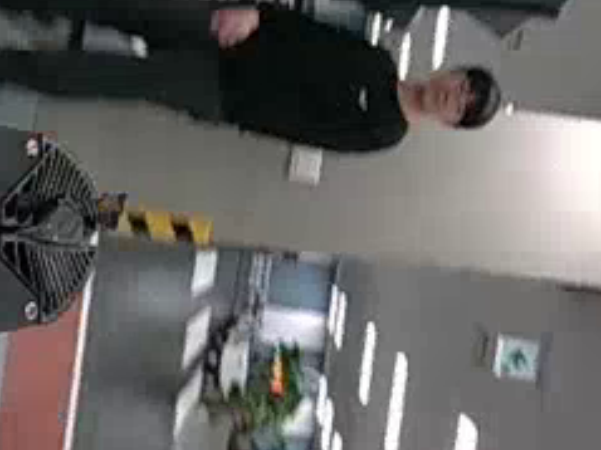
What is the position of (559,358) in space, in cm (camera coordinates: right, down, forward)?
(142.1, 73.6, 306.2)

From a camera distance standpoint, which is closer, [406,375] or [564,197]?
[564,197]

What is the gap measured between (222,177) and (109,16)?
0.740 meters

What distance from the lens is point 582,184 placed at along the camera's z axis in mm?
2262

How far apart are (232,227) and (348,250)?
1.581 feet

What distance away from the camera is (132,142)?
2.233 m

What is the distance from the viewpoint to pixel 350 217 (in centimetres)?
224.3

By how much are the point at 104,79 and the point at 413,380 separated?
5097 mm

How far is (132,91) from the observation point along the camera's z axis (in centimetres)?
169.4

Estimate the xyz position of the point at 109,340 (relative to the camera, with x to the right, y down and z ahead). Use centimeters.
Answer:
(-132.0, 79.9, 367.1)

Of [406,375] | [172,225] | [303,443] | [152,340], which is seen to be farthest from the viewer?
[303,443]

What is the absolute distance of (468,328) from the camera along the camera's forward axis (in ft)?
14.886

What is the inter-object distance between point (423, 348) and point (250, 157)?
13.538 feet

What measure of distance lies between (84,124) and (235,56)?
0.909 m

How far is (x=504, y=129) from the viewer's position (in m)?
2.271

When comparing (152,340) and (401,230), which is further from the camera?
(152,340)

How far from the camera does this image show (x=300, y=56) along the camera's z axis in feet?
5.466

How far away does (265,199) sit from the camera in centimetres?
223.9

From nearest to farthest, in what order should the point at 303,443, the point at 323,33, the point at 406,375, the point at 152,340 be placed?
the point at 323,33 → the point at 152,340 → the point at 406,375 → the point at 303,443

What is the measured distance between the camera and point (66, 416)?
303.9cm

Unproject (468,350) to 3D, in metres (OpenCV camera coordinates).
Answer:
(1.352, 1.018, 4.463)

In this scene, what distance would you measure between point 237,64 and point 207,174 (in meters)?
0.671

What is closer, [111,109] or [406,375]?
[111,109]
